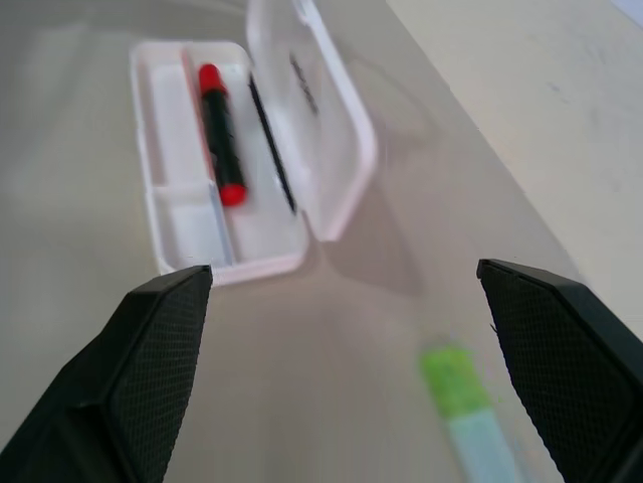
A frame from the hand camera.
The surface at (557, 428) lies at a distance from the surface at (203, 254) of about 19.9 cm.
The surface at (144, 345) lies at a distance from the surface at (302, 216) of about 19.5 cm.
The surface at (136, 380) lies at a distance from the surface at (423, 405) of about 18.9 cm.
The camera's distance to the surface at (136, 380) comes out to 6.1 cm.
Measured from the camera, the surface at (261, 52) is 30.0 cm away.
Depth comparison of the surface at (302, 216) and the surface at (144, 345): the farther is the surface at (302, 216).
